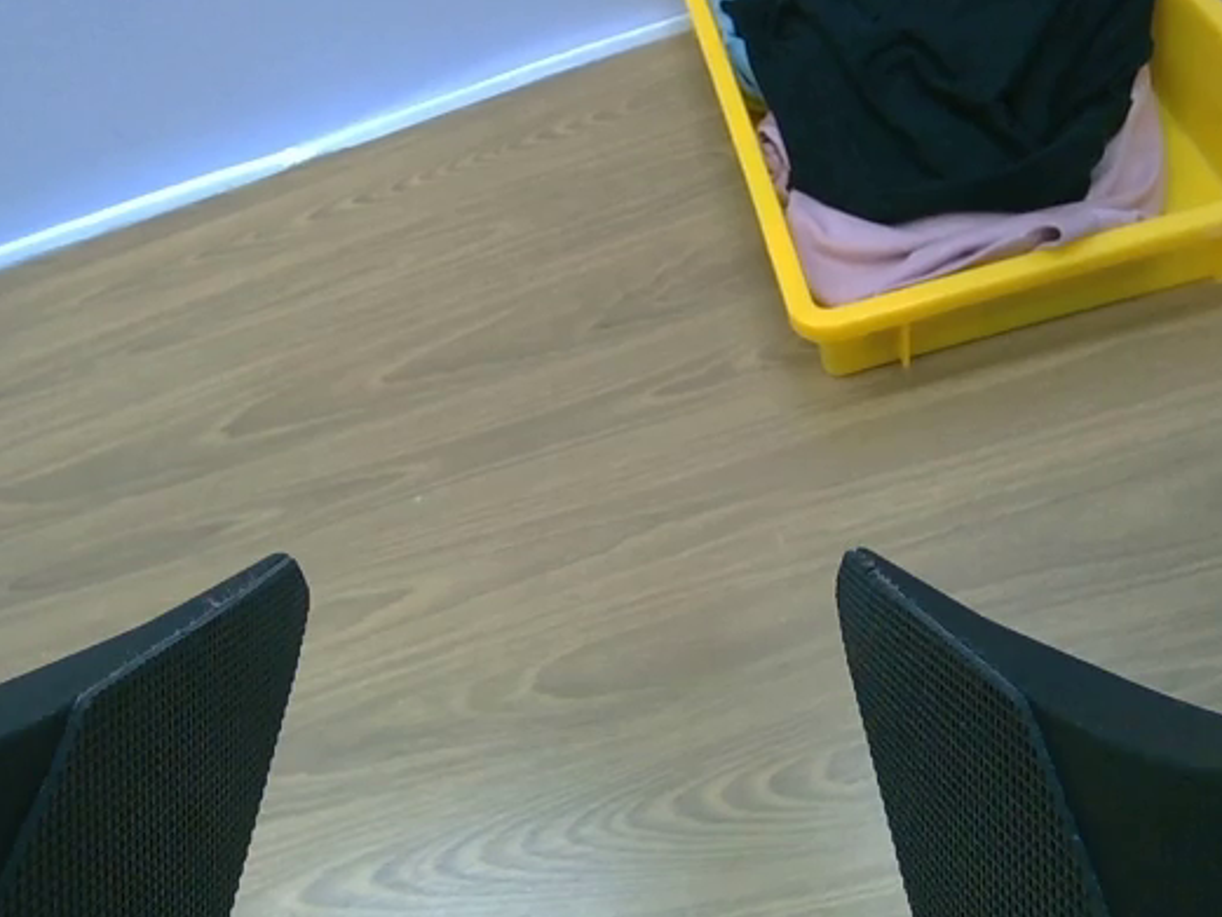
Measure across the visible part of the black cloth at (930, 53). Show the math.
True span ≈ 20.5 cm
Opposite edges: (749, 53), (1150, 53)
Span in the image = 1150 − 749 = 401 px
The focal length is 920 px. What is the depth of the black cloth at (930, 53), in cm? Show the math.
Depth = focal length × true span / span in the image = 920 × 20.5 / 401 = 47.0 cm
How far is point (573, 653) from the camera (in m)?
0.431
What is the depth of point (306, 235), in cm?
64.7
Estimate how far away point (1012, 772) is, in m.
0.087
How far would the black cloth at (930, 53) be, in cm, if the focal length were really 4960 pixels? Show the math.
Depth = focal length × true span / span in the image = 4960 × 20.5 / 401 = 253.6 cm
